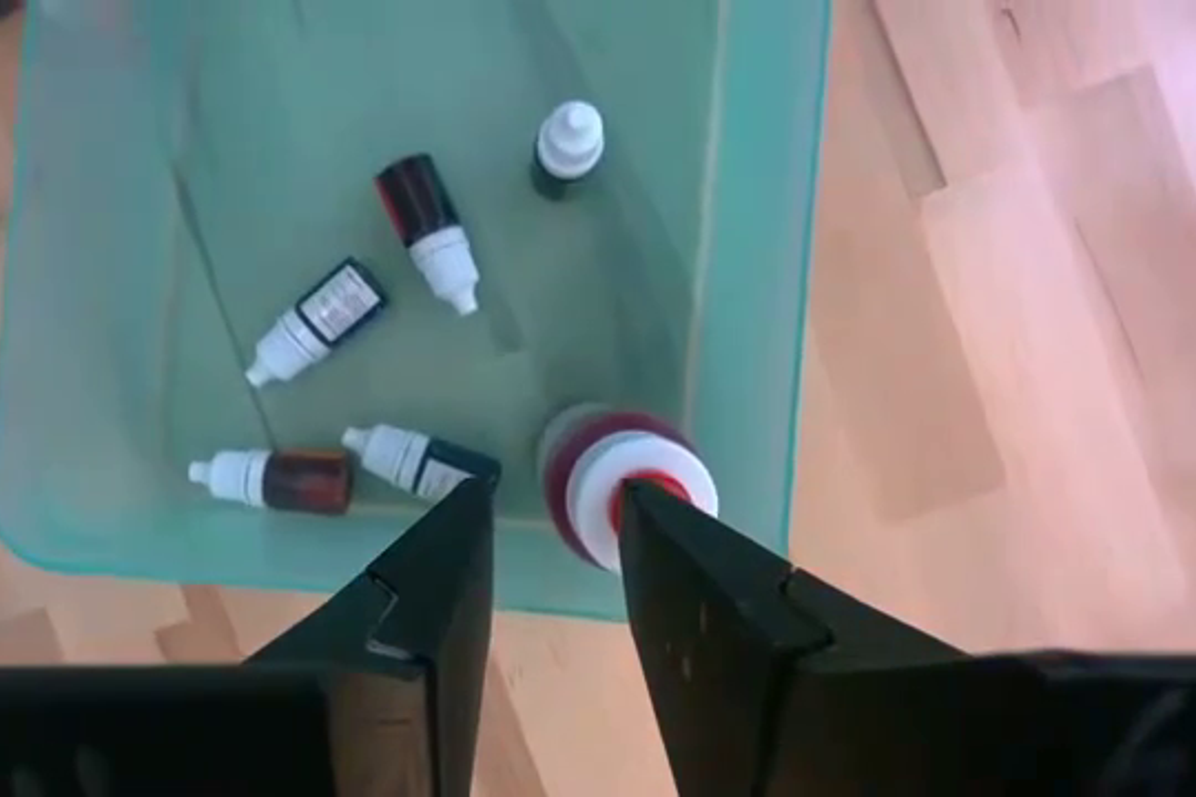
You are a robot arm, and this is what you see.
**Question:** In the image, which direction should the white cap near column 572, row 131 be nudged to increase its distance from the small bottle near column 344, row 299, left or right?
**Answer:** right

**Question:** If the image were rotated 90 degrees counterclockwise, would the small bottle near column 344, row 299 be above or below the white cap near column 572, row 131?
**Answer:** below

**Question:** To keep the part of the teal tray near column 218, row 120 in view, which half of the photo should you cover, the left or right?
**Answer:** right

**Question:** Using screen coordinates where y increases downward, is the dy needed to move a cursor from the small bottle near column 344, row 299 to the white cap near column 572, row 131 negative or positive?
**Answer:** negative

**Question:** In a vertically flipped version of this photo, is the teal tray near column 218, row 120 on the left or right?
**Answer:** left

